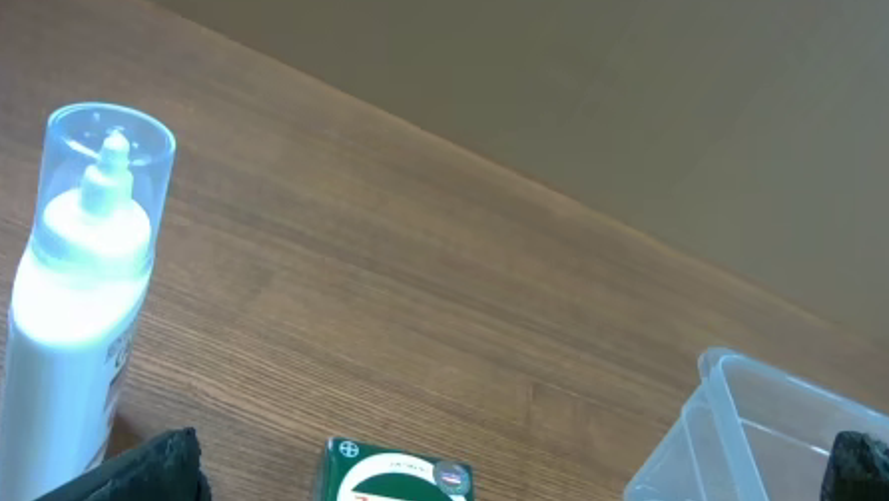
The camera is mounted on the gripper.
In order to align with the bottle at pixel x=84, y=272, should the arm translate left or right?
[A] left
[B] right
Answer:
[A]
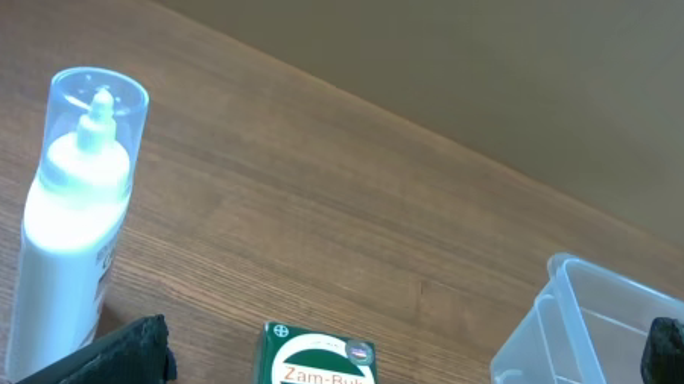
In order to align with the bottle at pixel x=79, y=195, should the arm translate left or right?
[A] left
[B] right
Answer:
[A]
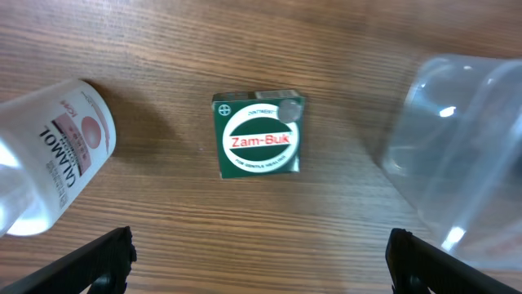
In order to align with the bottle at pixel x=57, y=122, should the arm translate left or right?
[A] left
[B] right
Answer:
[A]
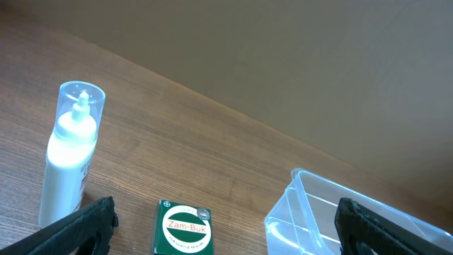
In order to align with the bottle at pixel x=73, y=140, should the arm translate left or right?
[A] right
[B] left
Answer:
[B]
